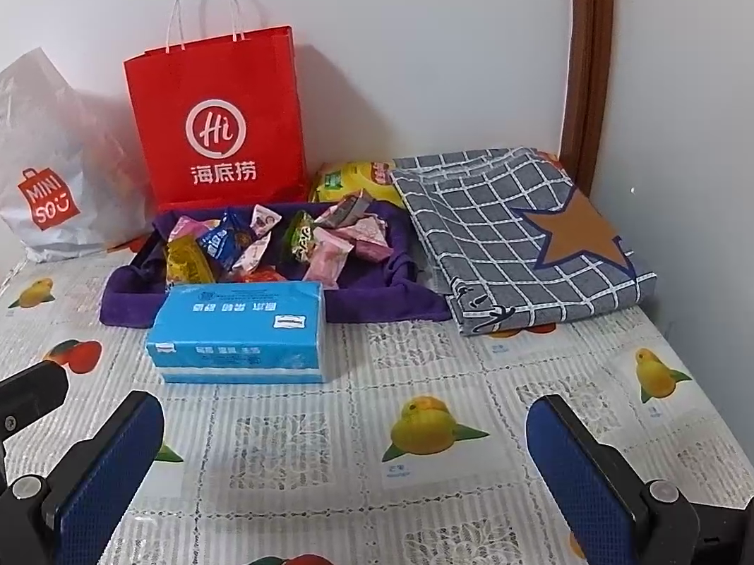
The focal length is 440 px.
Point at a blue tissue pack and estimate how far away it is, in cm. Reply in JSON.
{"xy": [232, 331], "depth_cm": 35.7}
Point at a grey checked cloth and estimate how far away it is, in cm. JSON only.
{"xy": [460, 197], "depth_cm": 59.4}
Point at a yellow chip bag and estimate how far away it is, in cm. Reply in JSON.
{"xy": [346, 178], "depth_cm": 63.3}
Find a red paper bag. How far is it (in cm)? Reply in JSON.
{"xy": [217, 111], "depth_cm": 52.6}
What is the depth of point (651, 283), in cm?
42.3
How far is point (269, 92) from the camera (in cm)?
51.3
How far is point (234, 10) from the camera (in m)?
0.539
